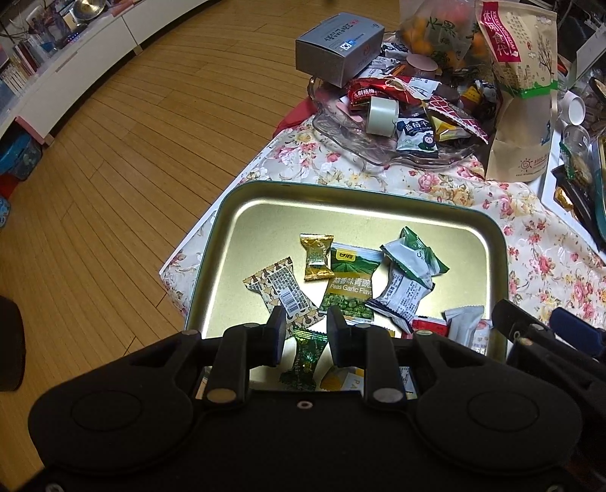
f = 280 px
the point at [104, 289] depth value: 609 mm.
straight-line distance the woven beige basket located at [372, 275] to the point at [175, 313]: Woven beige basket not found.
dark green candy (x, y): [304, 357]
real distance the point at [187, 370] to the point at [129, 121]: 1117 mm.
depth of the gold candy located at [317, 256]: 263 mm.
